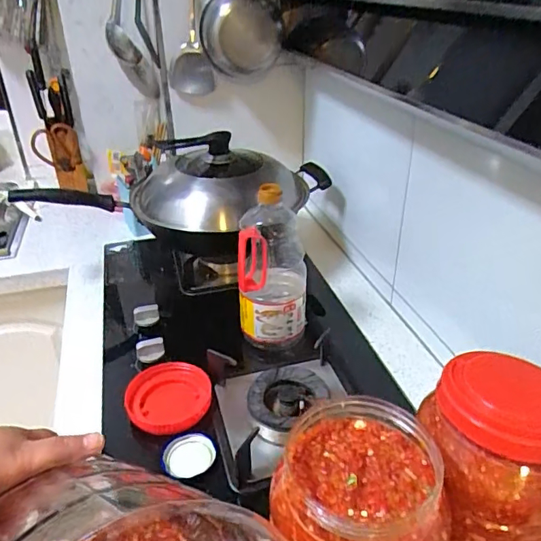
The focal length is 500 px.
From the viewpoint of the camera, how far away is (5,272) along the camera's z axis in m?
1.031

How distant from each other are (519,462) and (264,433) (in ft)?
1.056

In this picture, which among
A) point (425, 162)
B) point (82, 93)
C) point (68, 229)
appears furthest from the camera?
point (82, 93)

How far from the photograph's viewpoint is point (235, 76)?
3.625ft

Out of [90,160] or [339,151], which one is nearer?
[339,151]

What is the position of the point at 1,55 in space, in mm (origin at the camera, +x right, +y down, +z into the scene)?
(-721, -575, 1327)

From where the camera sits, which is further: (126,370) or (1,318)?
(1,318)

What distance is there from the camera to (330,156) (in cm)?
110.9

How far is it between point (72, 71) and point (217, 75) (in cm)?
48.0

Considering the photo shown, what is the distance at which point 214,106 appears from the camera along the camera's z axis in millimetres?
1162

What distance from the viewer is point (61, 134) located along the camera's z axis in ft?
4.140

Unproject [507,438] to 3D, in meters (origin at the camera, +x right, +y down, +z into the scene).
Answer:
(0.174, 0.123, 0.364)

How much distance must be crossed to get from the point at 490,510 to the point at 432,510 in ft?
0.234

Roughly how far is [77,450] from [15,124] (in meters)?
1.381

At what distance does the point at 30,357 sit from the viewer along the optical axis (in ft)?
3.742

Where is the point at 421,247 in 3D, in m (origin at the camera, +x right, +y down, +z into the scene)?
(0.237, -0.037, 0.777)

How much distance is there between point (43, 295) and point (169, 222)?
1.397 feet

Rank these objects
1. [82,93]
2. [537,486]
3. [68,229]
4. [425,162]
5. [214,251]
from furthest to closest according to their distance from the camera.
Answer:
[82,93] → [68,229] → [214,251] → [425,162] → [537,486]

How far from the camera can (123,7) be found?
117.6 centimetres

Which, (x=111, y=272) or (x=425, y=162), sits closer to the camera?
(x=425, y=162)

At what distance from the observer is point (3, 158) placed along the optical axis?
5.452ft

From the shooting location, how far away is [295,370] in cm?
69.1

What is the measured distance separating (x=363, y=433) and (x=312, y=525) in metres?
0.089
